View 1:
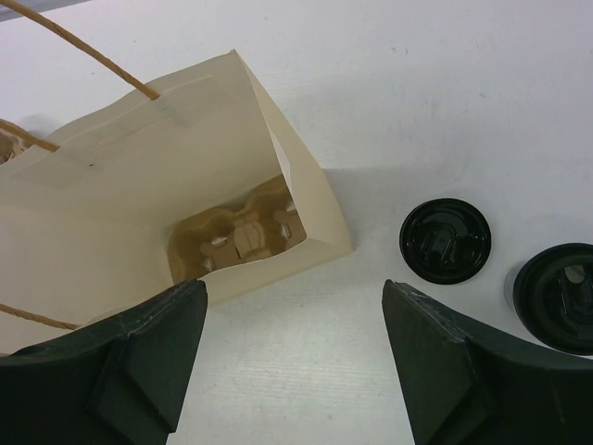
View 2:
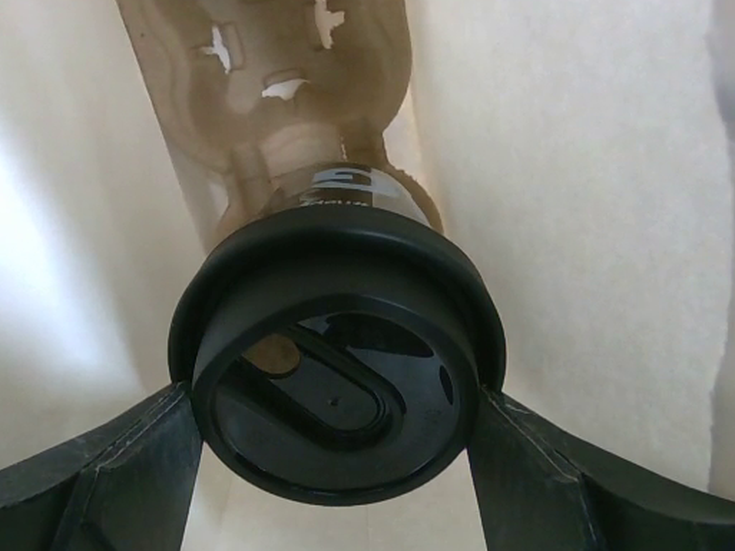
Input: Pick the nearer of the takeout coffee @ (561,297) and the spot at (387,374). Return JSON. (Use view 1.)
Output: {"estimate": "takeout coffee @ (561,297)"}
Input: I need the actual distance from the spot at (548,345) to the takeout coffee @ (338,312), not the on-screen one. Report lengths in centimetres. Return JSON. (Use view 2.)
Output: {"estimate_cm": 10.9}
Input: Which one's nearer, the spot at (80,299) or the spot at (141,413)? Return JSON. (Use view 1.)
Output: {"estimate": "spot at (141,413)"}
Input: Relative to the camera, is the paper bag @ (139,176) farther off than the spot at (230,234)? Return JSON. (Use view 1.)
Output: {"estimate": false}
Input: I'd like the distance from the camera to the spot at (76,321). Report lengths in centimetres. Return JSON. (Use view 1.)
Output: {"estimate_cm": 29.6}
